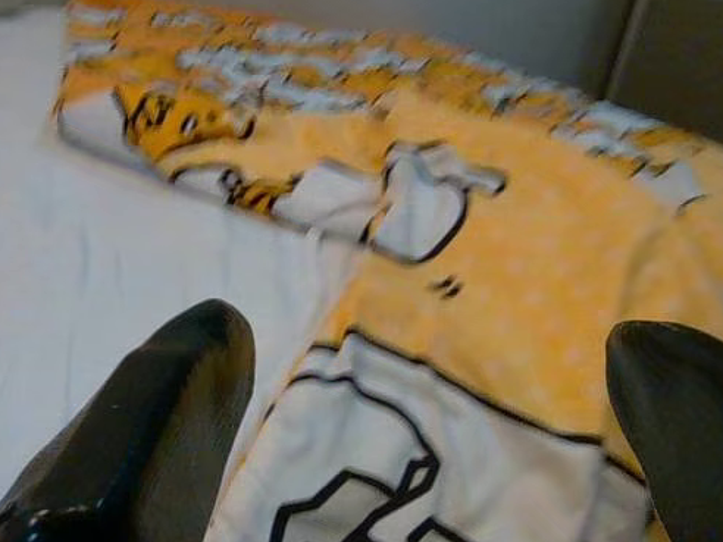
the point at (x=365, y=55) camera range - 103.0 cm
the point at (x=515, y=507) vs the point at (x=657, y=165) nearer - the point at (x=515, y=507)
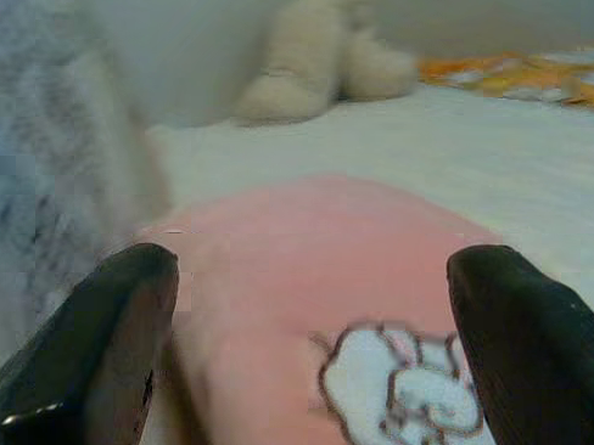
the point at (x=390, y=369) camera range - 24.3 cm
the point at (x=538, y=219) vs the point at (x=270, y=262) nearer - the point at (x=270, y=262)
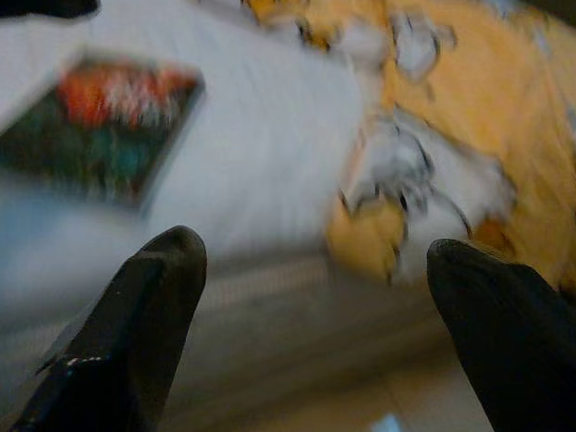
the point at (x=548, y=341) camera range - 6.0 cm
the point at (x=300, y=135) vs the point at (x=154, y=272) nearer - the point at (x=154, y=272)
